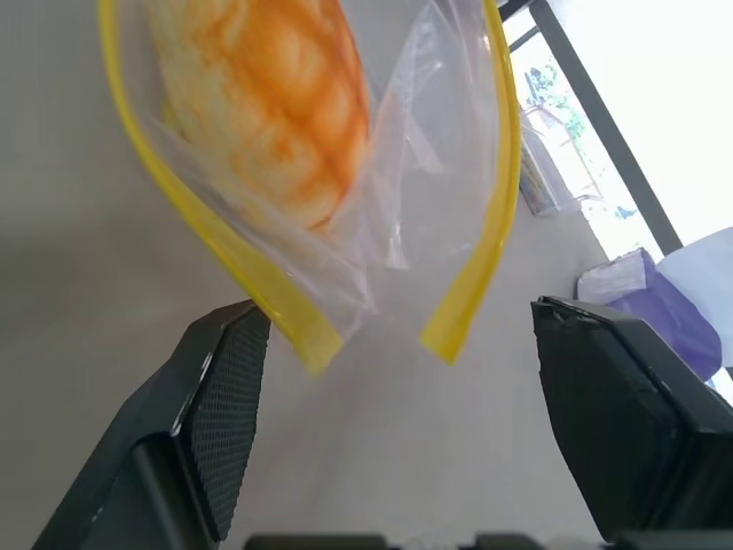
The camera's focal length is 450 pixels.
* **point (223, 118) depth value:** 10.5 cm
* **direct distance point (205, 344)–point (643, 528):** 7.0 cm
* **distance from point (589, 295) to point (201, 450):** 40.7 cm
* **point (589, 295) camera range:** 40.1 cm
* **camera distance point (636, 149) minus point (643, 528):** 68.8 cm
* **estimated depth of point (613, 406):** 6.7 cm
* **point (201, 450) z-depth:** 6.2 cm
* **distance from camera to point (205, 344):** 7.3 cm
